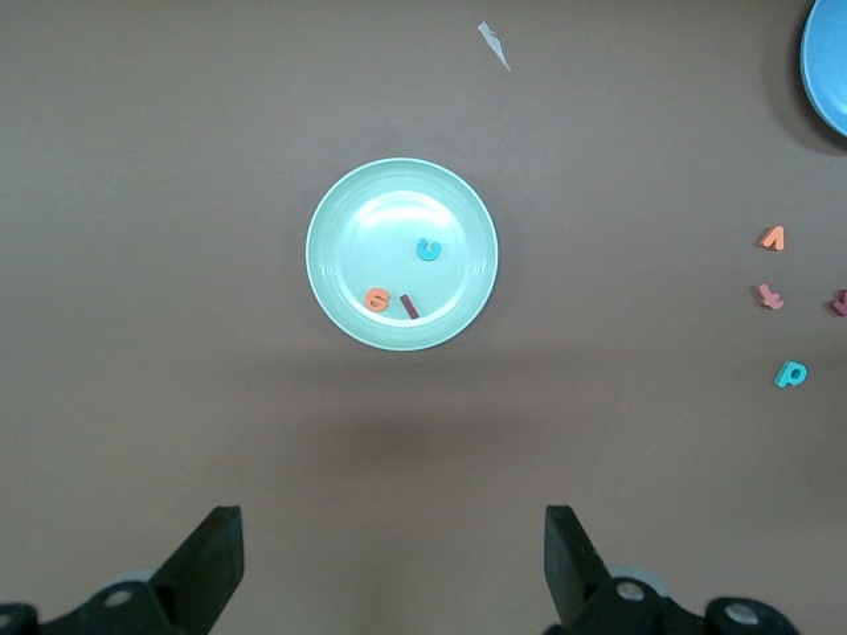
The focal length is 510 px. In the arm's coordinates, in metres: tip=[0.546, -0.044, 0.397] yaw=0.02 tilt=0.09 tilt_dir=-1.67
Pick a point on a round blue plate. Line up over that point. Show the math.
Round blue plate: at (392, 204)
Spot straight below the gripper: (421, 317)
Offset right in the image: about -0.029 m
Offset up in the image: about 0.120 m
Image right, in the arm's axes = (cos(yaw), sin(yaw)) = (cos(0.02), sin(0.02)) = (1.000, 0.020)
Image up, in the arm's axes = (-sin(yaw), cos(yaw)) = (-0.020, 1.000)
Move = offset right * image right + offset up * image up = -0.029 * (1.000, 0.020) + 0.120 * (-0.020, 1.000) = (-0.031, 0.119) m
Goal = tip + move = (0.546, -0.044) + (-0.031, 0.119) = (0.515, 0.075) m
Length of the move = sqrt((-0.031)^2 + 0.119^2) = 0.123 m
Lined up before the move (within 0.02 m)? 0.123 >= 0.02, so no
